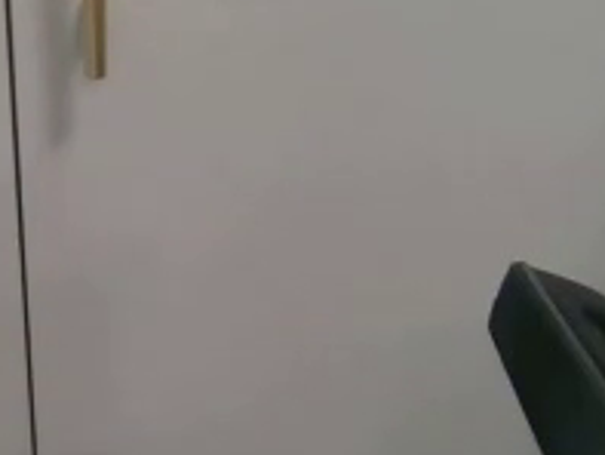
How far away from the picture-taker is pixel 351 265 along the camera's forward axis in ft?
1.988

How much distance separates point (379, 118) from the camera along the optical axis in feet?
1.831

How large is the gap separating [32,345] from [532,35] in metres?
0.317

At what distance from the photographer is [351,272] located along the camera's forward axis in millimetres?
609

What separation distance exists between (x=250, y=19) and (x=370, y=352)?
0.233 meters

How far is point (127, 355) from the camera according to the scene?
60.4 centimetres

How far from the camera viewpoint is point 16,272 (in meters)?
0.555

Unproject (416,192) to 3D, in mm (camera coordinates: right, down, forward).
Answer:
(58, -18, 588)

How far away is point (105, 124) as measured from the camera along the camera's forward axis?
0.521m

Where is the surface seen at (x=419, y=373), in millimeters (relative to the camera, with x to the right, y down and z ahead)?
(70, 93, 664)

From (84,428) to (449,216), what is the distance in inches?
10.10

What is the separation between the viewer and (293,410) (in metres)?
0.659

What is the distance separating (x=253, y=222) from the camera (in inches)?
22.64

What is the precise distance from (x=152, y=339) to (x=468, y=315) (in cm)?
19.1

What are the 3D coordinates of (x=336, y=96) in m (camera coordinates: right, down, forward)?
(0.014, -0.066, 0.545)

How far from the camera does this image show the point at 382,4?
0.525 m

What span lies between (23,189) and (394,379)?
0.272 meters
